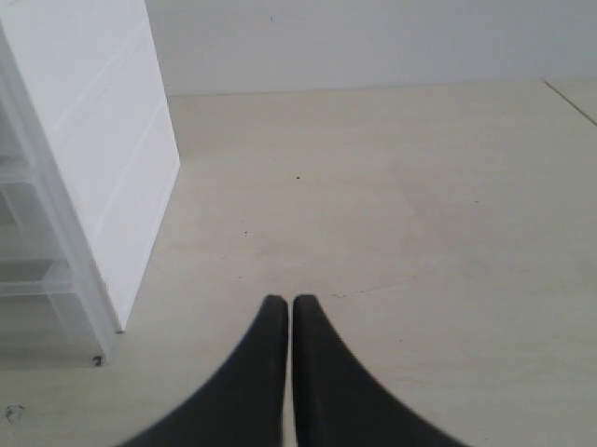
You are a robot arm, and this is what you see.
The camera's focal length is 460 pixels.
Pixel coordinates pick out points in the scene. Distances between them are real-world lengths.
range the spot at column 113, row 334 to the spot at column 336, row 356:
10.7 inches.
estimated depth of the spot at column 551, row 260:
14.6 inches.
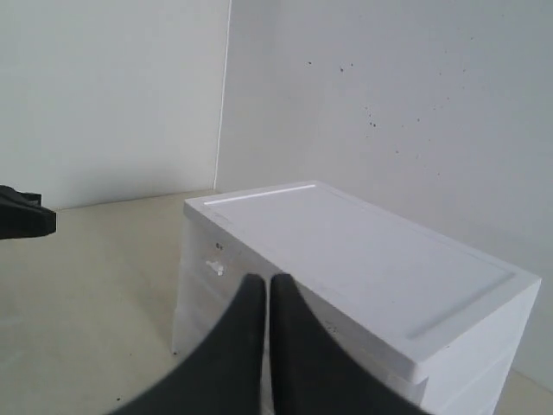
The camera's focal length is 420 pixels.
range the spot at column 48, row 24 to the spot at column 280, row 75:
19.4 inches.
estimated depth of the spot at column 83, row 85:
37.3 inches.
